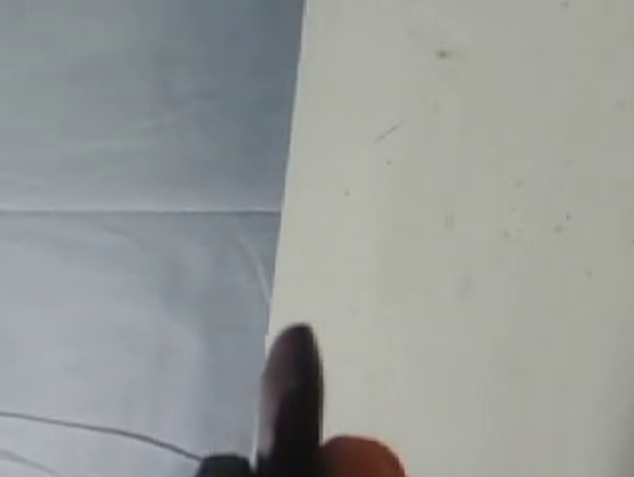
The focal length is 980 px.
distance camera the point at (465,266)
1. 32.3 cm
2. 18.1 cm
1
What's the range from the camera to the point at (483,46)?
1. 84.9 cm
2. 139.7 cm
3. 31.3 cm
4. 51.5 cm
3
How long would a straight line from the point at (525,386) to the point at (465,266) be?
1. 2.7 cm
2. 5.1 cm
2
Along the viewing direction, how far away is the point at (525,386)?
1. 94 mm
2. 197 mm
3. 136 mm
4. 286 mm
4
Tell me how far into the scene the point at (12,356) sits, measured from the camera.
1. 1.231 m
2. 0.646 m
2
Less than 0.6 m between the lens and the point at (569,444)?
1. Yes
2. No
1
